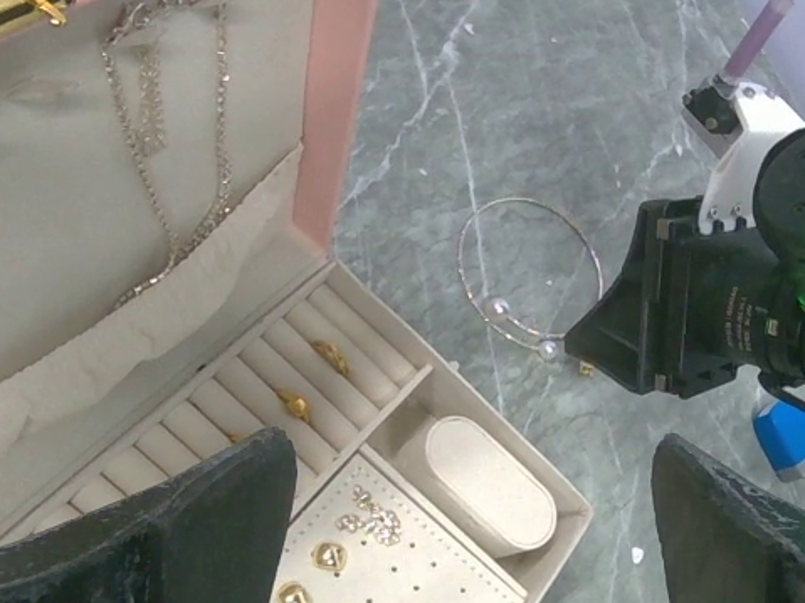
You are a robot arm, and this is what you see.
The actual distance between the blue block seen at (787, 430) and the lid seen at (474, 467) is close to 11.4 in.
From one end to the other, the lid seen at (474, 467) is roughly 2.8 in.
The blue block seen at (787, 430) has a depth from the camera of 20.1 in.
